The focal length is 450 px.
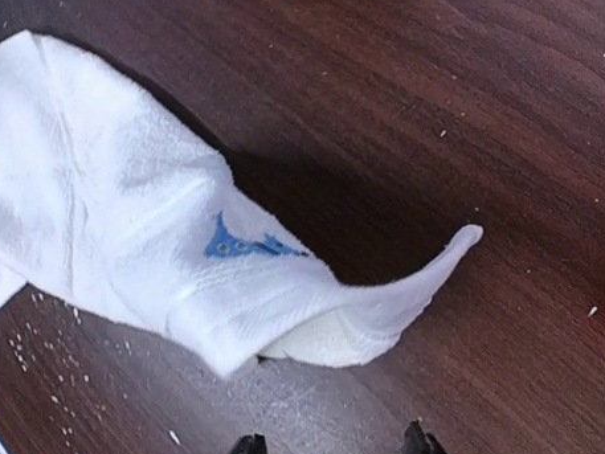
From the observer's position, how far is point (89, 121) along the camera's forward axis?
0.871 feet

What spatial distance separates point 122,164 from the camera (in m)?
0.23

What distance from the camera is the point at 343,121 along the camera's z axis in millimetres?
211

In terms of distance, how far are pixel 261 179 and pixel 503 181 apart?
0.12m

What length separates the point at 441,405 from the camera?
19.0 cm

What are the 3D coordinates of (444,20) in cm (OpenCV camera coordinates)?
(6.8, -10.0, 19.5)

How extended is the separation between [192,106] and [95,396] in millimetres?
195

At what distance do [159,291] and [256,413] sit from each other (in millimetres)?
112

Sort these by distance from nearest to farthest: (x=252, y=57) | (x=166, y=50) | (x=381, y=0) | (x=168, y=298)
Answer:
(x=168, y=298), (x=381, y=0), (x=252, y=57), (x=166, y=50)

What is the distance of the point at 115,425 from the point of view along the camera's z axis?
25.6 cm

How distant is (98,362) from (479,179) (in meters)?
0.25

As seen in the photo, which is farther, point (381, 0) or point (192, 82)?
point (192, 82)

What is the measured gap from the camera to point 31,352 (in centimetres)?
28.7

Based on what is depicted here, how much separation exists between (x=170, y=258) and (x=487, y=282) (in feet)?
0.43

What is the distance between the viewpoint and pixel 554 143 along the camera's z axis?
0.579 feet

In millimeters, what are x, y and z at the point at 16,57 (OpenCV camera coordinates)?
(-244, -140, 309)

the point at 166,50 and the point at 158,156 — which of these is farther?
the point at 166,50

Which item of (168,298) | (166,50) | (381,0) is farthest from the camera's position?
(166,50)

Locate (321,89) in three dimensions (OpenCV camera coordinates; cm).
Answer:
(0.9, -6.8, 21.5)

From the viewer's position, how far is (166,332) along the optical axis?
0.14 meters

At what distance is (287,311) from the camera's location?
11.7 centimetres

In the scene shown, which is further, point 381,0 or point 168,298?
point 381,0

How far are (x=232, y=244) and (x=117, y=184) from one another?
4.03 inches
